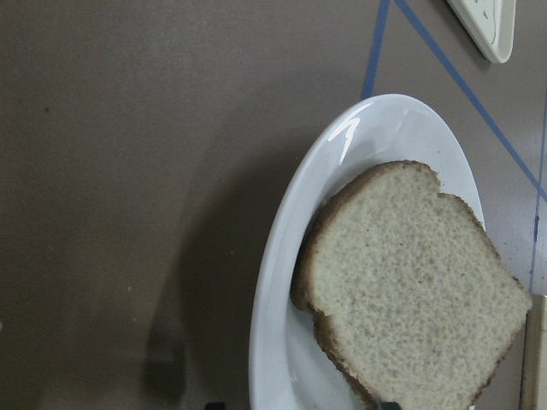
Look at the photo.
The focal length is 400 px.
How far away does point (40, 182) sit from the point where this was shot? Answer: 5.0 inches
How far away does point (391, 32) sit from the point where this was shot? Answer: 10.6 inches
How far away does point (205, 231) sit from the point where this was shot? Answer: 6.7 inches
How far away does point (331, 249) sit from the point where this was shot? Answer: 6.8 inches
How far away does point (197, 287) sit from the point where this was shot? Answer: 6.6 inches
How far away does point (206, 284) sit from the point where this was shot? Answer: 6.7 inches
